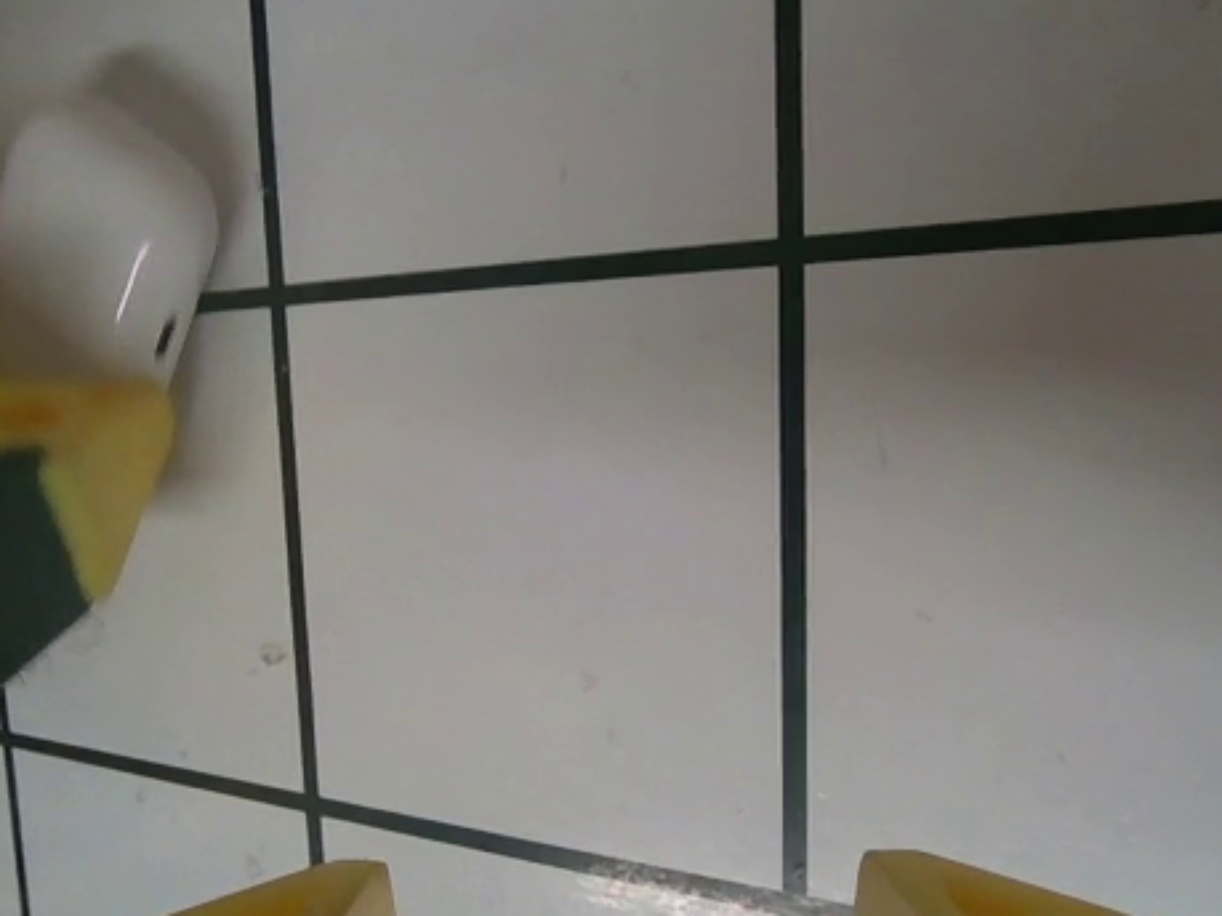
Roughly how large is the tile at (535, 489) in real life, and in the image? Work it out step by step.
True size: about 9.4 cm
Endpoints: (531, 290), (543, 836)
Size in pixels = sqrt((543 - 531)^2 + (836 - 290)^2) = 546 px
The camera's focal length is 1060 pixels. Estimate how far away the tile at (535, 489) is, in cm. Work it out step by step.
Distance = focal length * true size / size in pixels = 1060 * 9.4 / 546 = 18.2 cm
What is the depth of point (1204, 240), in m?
0.128
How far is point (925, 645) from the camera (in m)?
0.150
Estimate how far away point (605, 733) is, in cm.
17.6
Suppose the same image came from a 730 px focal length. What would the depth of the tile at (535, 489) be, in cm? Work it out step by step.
Distance = focal length * true size / size in pixels = 730 * 9.4 / 546 = 12.6 cm
